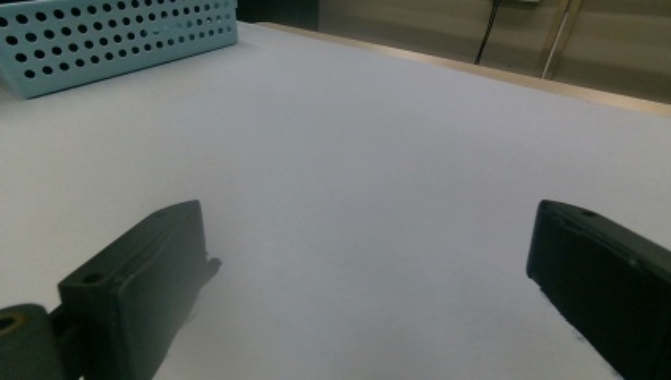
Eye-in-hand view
<question>I need the actual distance from the basket seen at [119, 37] to the point at [516, 160], not the on-screen one.</question>
<answer>42.3 cm</answer>
<question>the depth at the basket seen at [119, 37]?</question>
<answer>37.9 cm</answer>
<question>Give me the range from the camera to the point at [443, 255].</question>
<answer>18.6 cm</answer>
<question>Not the pixel distance, the real one: how far is the point at [443, 255] from the point at [537, 301]?</question>
<answer>4.7 cm</answer>
